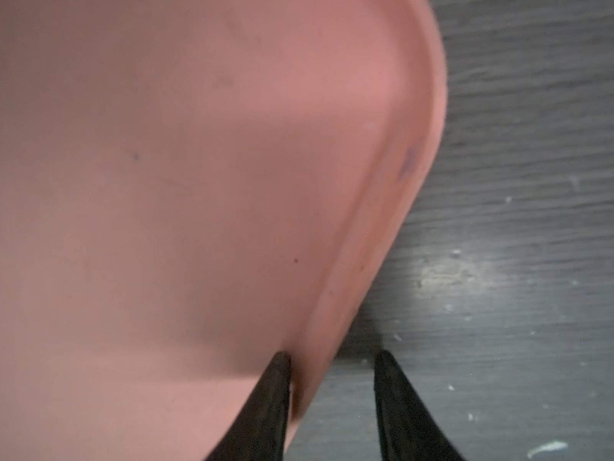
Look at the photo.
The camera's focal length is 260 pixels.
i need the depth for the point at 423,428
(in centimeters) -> 5.9 cm
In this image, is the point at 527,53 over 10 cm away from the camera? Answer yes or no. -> No
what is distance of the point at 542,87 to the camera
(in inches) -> 2.3 in
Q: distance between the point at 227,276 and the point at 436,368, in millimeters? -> 82 mm
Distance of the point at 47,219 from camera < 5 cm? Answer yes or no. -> No
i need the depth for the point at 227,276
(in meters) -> 0.090 m
